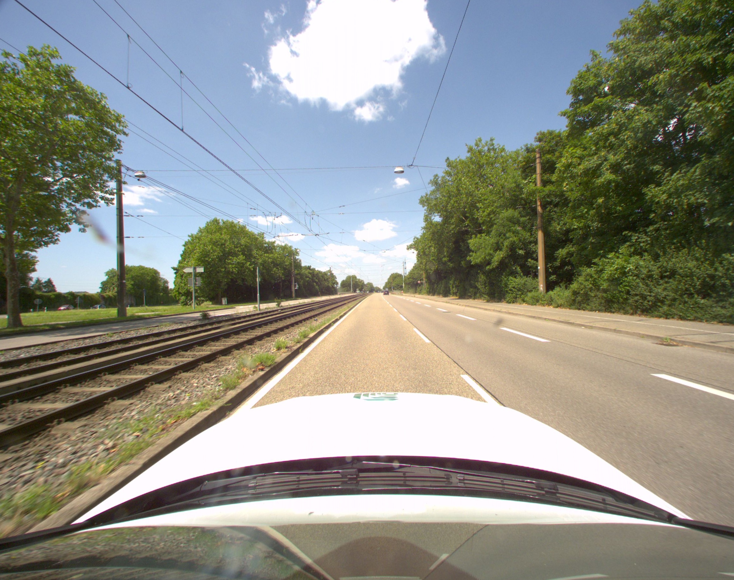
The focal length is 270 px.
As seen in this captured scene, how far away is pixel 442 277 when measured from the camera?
52.4m

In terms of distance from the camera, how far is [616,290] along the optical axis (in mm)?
13410

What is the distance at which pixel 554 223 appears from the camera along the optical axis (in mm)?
22081

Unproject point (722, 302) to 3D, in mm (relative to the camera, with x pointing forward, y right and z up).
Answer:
(9492, 12105, -467)

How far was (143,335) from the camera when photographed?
1071 cm

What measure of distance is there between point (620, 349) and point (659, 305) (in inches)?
299

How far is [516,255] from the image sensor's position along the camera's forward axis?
2449 cm

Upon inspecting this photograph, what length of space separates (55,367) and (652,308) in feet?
65.4

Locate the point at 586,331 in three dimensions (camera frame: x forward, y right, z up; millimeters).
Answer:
(9663, 7537, -1507)

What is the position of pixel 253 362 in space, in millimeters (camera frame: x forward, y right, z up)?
(4878, -2110, -1301)

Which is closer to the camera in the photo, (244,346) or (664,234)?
(244,346)

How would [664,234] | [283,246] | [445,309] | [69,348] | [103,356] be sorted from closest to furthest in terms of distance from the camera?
1. [103,356]
2. [69,348]
3. [664,234]
4. [445,309]
5. [283,246]

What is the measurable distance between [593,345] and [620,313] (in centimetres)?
815

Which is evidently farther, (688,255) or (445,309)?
(445,309)

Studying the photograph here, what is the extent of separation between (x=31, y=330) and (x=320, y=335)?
16.4 m

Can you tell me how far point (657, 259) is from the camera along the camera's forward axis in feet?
38.6

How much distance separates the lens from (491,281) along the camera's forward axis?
1139 inches

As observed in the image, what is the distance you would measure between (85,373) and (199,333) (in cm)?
581

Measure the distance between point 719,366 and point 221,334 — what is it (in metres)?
12.6

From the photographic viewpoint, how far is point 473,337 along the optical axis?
8.63m

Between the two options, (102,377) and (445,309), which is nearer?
(102,377)

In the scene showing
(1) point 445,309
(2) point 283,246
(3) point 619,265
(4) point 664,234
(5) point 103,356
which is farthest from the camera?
(2) point 283,246

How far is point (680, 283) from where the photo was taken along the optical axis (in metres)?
10.7
